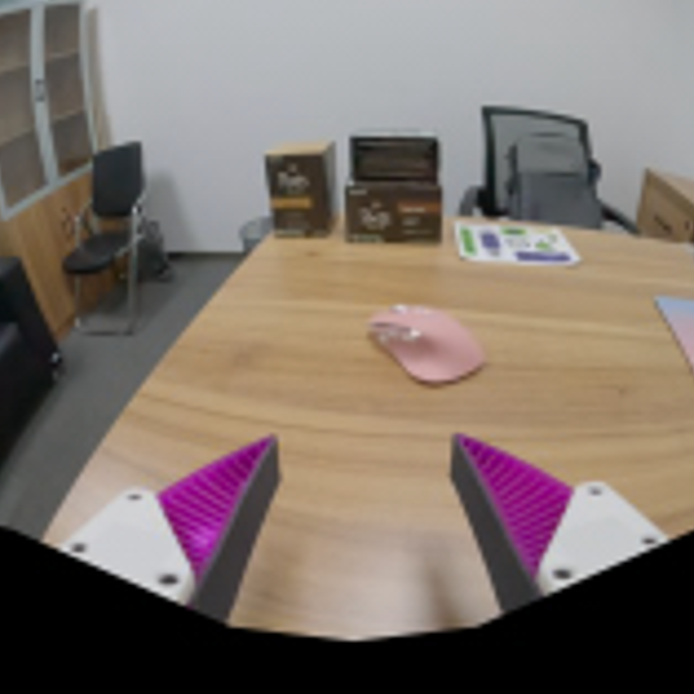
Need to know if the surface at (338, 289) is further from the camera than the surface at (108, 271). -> No
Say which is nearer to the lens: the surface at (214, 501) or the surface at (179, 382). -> The surface at (214, 501)
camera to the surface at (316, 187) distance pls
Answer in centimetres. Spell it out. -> Fifty-seven centimetres
